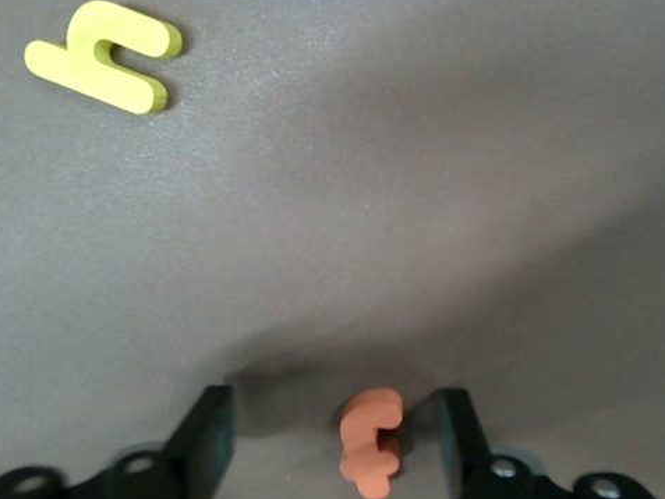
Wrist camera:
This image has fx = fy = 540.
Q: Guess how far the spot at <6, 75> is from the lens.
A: Around 0.147 m.
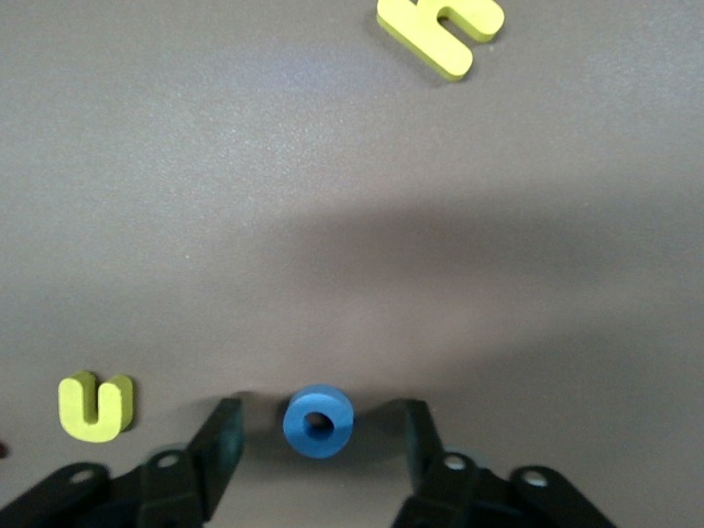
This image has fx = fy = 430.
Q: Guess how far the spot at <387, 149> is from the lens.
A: Around 0.140 m.
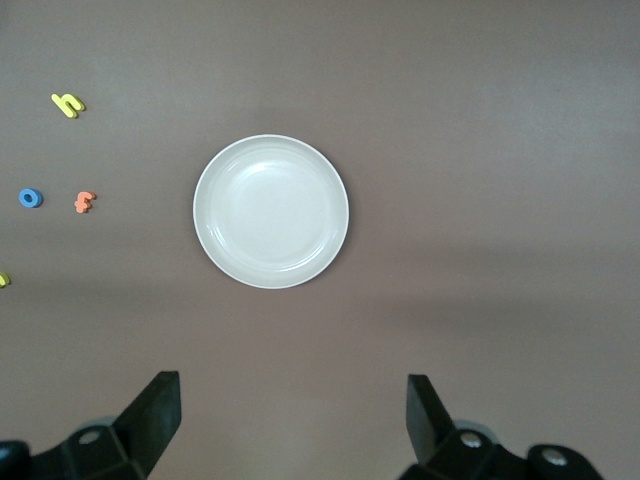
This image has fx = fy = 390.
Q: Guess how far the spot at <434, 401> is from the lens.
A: Around 0.125 m.
